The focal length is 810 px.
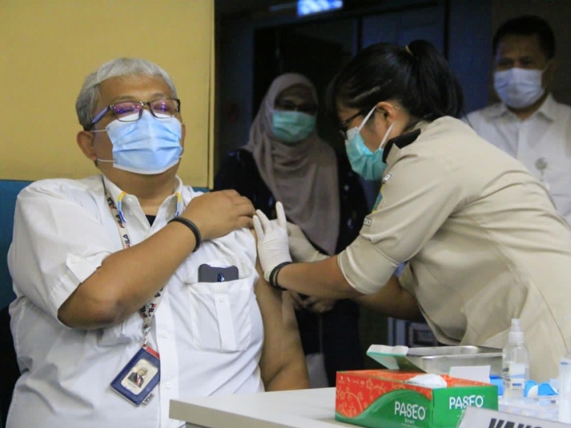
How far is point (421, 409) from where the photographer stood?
116cm

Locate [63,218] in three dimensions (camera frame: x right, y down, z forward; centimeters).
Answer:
(-55, 1, 203)

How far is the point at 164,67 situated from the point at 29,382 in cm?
122

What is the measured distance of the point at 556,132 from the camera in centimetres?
328

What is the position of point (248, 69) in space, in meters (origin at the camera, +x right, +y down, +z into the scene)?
(-0.15, -0.60, 3.38)

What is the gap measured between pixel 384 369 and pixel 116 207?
1.04 meters

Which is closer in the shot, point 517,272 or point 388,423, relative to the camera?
point 388,423

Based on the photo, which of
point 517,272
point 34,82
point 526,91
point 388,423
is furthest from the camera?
point 526,91

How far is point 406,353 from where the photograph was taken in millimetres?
1347

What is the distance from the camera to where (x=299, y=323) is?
3.21m

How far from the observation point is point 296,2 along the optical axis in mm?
3525

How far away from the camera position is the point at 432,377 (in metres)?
1.22

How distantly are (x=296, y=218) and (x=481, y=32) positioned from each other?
3.57ft

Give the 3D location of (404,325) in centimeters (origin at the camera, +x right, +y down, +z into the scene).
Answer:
(51, 48, 348)

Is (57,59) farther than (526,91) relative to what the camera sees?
No

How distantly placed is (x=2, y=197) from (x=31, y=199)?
363 mm

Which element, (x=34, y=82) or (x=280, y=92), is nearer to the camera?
(x=34, y=82)

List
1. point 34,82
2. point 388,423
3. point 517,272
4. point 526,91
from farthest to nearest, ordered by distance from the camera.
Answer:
1. point 526,91
2. point 34,82
3. point 517,272
4. point 388,423

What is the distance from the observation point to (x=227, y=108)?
132 inches

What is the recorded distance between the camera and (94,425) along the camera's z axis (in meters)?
1.92

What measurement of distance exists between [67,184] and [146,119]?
0.91ft

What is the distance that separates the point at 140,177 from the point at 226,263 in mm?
339

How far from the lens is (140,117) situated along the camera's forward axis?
222 cm
